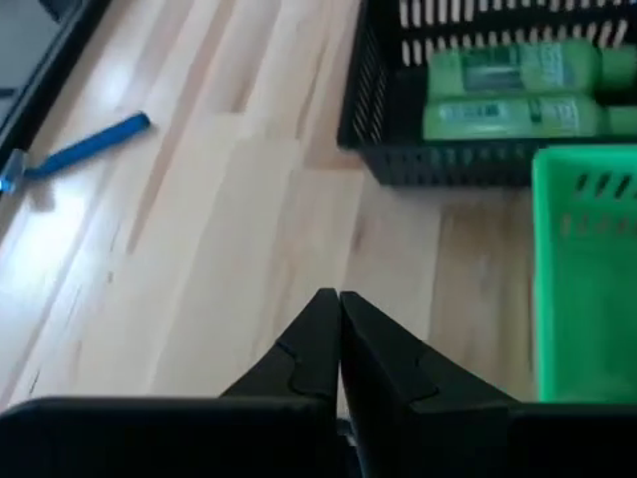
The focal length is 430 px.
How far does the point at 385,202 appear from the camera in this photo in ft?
0.782

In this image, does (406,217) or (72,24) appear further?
(72,24)

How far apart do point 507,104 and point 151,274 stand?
0.705ft

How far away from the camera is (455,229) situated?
0.222 m

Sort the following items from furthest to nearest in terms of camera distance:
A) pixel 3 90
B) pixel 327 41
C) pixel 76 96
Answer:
pixel 3 90 > pixel 76 96 > pixel 327 41

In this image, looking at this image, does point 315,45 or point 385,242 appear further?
point 315,45

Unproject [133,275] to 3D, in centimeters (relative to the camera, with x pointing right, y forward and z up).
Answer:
(-11.2, 25.5, -2.2)

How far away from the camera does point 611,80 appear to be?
0.218 m

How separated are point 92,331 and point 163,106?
17.2cm

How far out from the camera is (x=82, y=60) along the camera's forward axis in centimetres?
37.3

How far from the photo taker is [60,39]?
0.369m

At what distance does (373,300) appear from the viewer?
0.215 meters

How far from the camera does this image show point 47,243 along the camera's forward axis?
0.283 metres

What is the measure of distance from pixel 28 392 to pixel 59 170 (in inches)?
6.43

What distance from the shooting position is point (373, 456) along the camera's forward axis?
7.4 cm

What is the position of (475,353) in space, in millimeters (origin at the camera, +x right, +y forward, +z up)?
(69, 193, -51)

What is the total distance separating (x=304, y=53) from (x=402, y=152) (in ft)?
0.521
